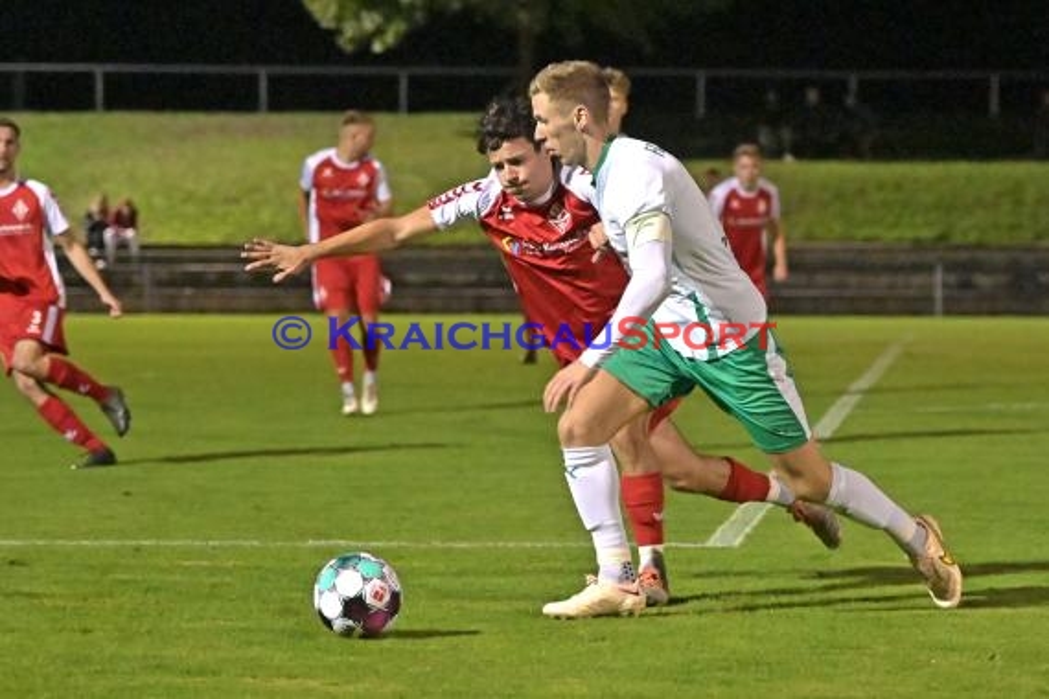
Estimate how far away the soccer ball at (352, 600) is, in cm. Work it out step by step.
Endpoints: (312, 594), (403, 594)
Real size ≈ 29.7 cm
Size in pixels = 403 − 312 = 91 px
Focal length ≈ 2570 px
Depth = focal length × real size ÷ size in pixels = 2570 × 29.7 ÷ 91 = 838.8 cm
